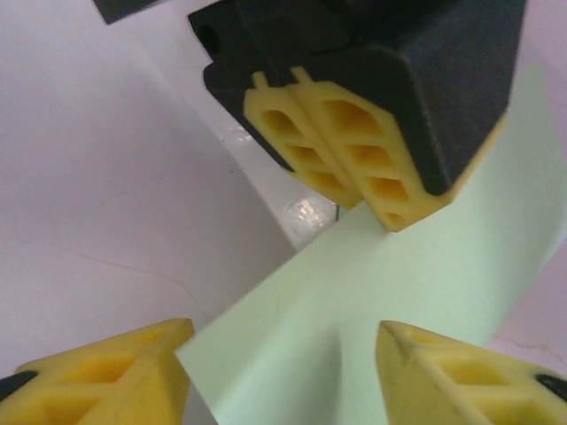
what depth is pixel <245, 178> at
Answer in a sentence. In this image, the depth of pixel <245, 178> is roughly 14.9 centimeters.
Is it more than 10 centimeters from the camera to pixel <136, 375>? No.
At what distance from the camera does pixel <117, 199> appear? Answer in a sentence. The estimated depth of pixel <117, 199> from the camera is 13.0 centimeters.
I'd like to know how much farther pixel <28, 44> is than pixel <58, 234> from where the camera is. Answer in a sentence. The front-to-back separation from pixel <58, 234> back to pixel <28, 44> is 2.1 centimeters.
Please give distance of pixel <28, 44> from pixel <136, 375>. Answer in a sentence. The direct distance between pixel <28, 44> and pixel <136, 375> works out to 14.8 centimeters.
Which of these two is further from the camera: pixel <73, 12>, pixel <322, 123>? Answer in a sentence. Between pixel <322, 123> and pixel <73, 12>, the one that lies farther from the camera is pixel <73, 12>.
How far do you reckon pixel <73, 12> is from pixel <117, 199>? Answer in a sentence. The distance of pixel <73, 12> from pixel <117, 199> is about 9.2 centimeters.
